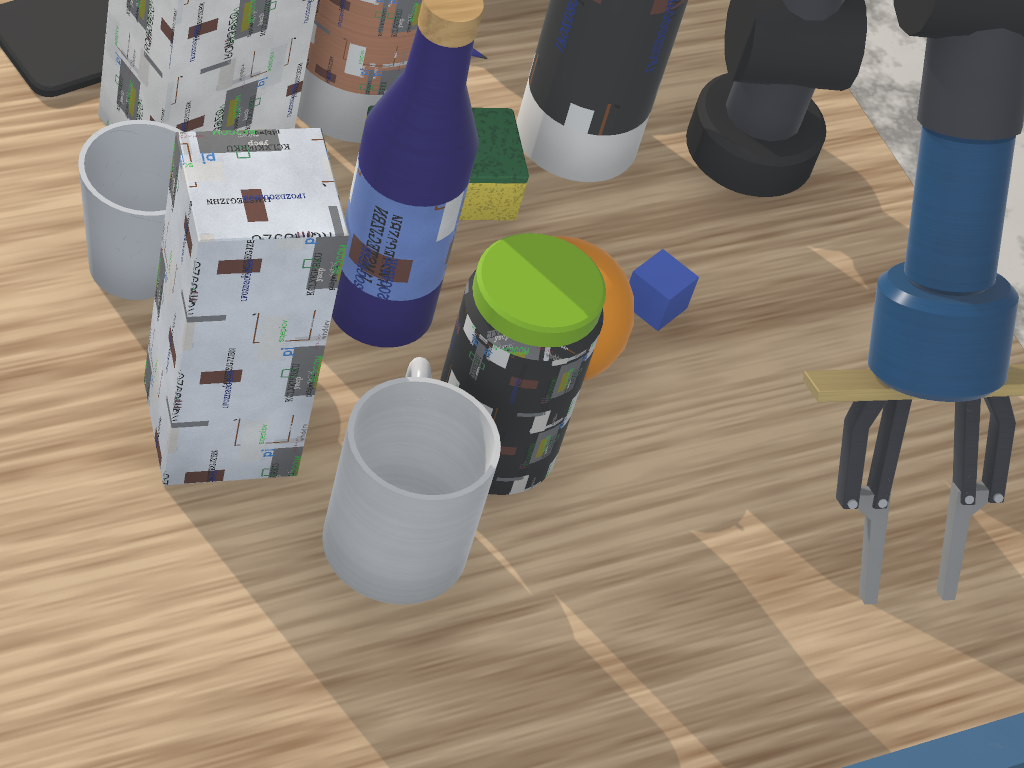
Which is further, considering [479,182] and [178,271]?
[479,182]

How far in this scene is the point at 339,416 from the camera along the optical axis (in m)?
1.314

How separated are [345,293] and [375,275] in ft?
0.105

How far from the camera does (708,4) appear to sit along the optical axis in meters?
1.589

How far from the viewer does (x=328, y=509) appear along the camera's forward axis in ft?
4.084

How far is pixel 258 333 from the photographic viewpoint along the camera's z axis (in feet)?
3.875

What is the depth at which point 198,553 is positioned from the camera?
1240 mm

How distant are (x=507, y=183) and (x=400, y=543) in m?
0.284

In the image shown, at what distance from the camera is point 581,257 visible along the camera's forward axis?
4.036 ft

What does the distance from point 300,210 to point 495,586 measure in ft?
0.787

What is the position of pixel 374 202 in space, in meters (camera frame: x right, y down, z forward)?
(-0.072, -0.095, 1.271)

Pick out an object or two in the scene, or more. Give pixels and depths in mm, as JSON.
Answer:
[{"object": "cup", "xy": [131, 182], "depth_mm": 1337}, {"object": "jar", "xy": [527, 347], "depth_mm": 1207}]

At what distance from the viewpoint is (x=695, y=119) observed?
148.0 centimetres

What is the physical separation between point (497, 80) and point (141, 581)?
1.441 feet

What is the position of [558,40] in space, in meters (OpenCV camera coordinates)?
(0.027, -0.197, 1.398)

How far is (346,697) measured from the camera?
3.948 ft

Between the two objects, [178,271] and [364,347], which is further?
[364,347]

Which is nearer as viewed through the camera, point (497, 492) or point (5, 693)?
point (5, 693)
